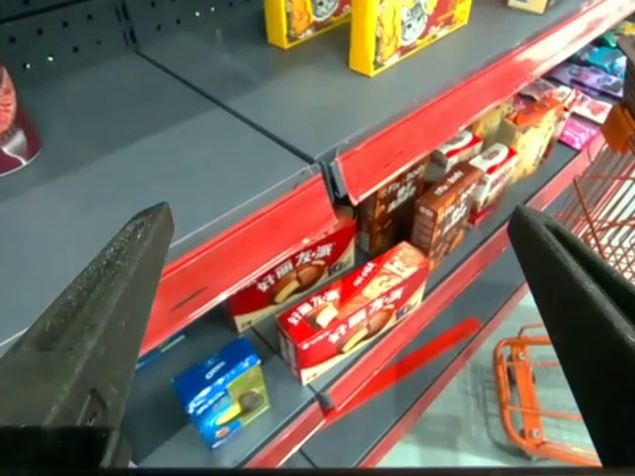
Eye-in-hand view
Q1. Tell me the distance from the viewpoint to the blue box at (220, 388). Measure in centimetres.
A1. 48.8 cm.

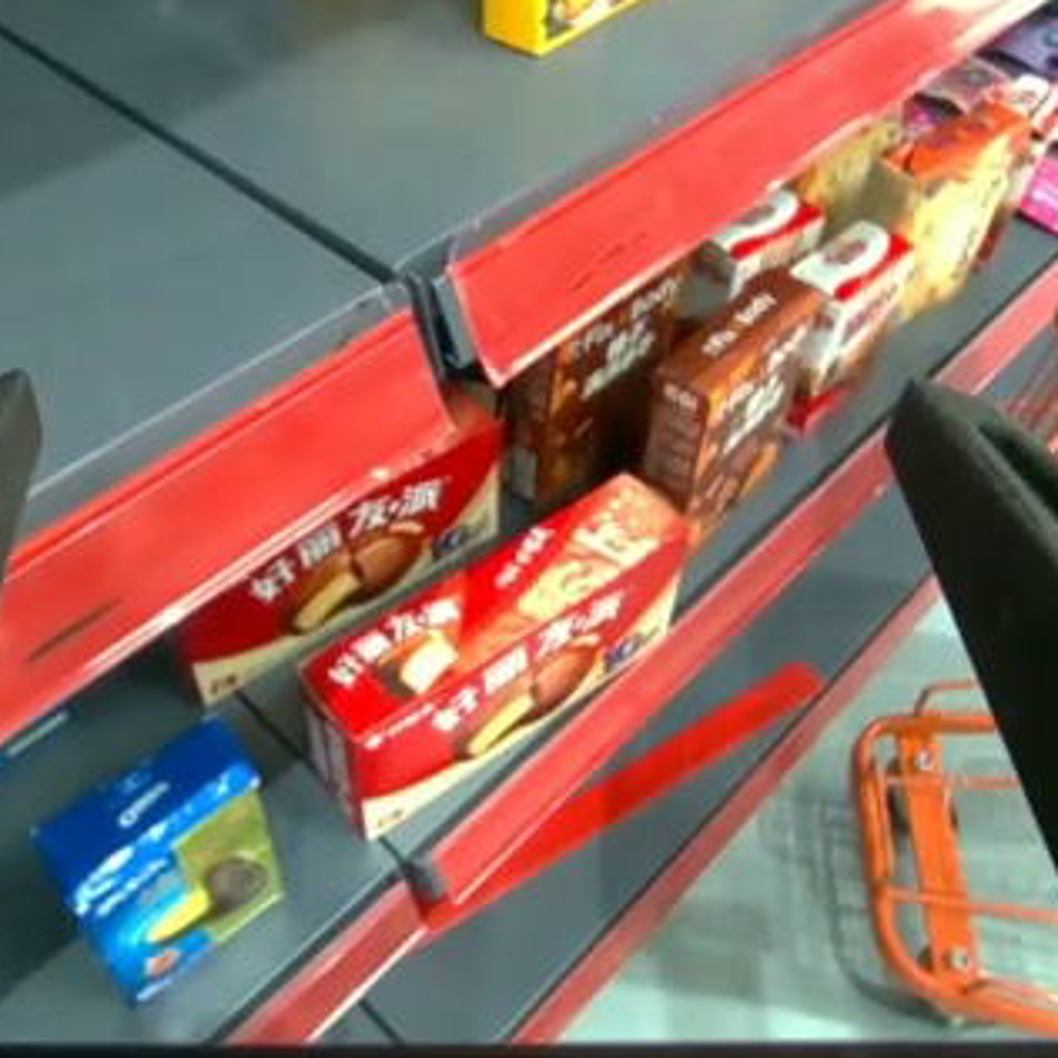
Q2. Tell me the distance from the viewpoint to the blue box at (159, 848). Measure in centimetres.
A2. 48.6 cm.

